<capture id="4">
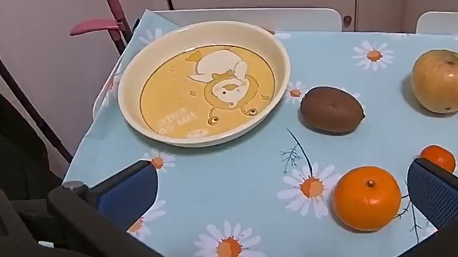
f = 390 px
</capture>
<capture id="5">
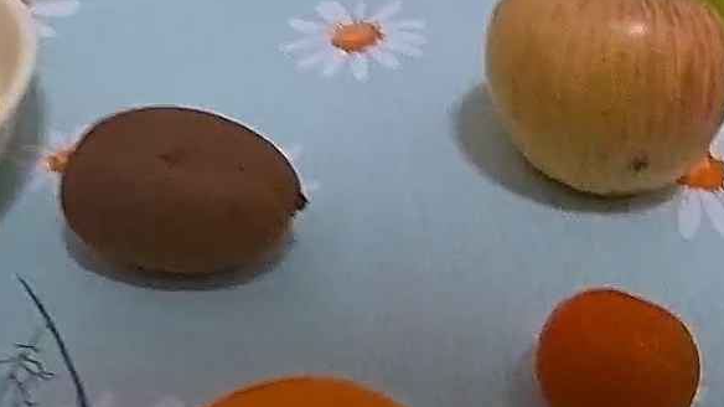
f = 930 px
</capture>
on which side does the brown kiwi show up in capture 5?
left
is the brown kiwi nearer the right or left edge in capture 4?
right
